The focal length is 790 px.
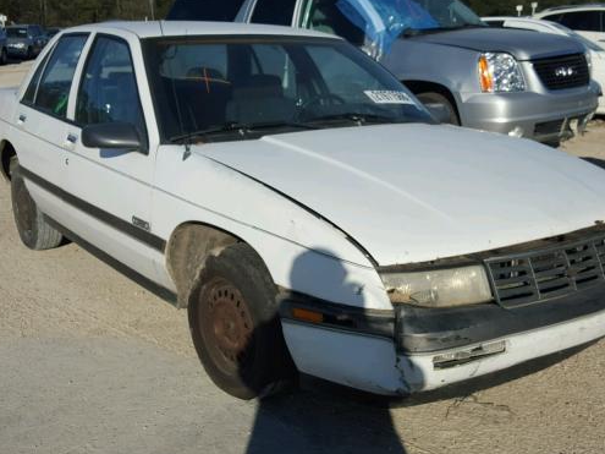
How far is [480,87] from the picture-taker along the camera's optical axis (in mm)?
7120

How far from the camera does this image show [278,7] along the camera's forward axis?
8.60 meters

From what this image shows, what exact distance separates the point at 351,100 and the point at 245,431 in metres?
1.97

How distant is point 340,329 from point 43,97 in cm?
330

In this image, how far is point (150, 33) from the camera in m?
4.24

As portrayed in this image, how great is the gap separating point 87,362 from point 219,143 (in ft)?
4.30

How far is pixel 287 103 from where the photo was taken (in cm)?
421

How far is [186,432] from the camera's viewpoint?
3.30m

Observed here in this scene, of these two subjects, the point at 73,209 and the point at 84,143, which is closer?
the point at 84,143

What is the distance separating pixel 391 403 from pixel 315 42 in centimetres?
252

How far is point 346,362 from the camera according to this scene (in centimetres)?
282

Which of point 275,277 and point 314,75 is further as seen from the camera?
point 314,75

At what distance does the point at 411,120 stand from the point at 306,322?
1854mm

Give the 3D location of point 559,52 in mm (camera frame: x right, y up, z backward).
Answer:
(2539, 1730, -7732)

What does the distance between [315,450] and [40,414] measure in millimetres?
1260

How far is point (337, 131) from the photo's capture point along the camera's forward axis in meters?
3.95

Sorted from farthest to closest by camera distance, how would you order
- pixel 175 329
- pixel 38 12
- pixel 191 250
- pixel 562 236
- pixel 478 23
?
pixel 38 12 > pixel 478 23 > pixel 175 329 > pixel 191 250 > pixel 562 236

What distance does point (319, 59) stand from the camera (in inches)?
181

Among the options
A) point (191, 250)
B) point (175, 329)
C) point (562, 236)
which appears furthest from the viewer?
point (175, 329)

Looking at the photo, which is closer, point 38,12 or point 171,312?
point 171,312

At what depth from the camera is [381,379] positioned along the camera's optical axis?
2.76 meters

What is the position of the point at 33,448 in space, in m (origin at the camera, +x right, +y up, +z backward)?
(-1.09, -0.89, -3.23)

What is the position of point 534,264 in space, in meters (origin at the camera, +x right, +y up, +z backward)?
(0.87, -0.14, -2.94)
